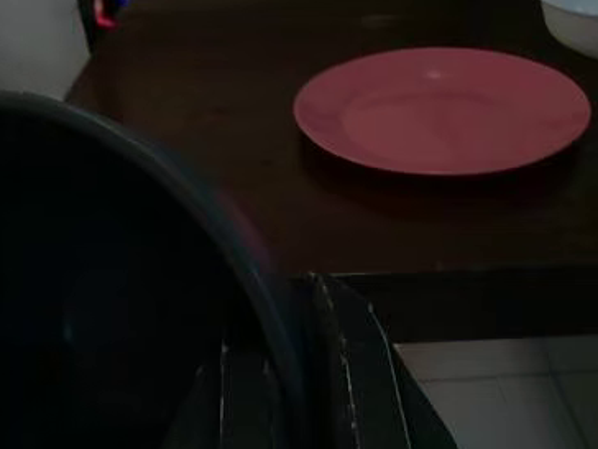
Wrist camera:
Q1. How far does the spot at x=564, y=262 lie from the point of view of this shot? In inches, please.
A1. 13.4

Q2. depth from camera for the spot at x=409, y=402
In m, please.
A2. 0.077

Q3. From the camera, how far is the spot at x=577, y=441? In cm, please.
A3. 97.2

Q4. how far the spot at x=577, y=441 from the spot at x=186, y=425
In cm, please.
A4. 102.0

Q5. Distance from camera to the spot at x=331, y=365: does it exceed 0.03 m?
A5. Yes.

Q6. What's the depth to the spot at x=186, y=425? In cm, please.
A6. 7.4

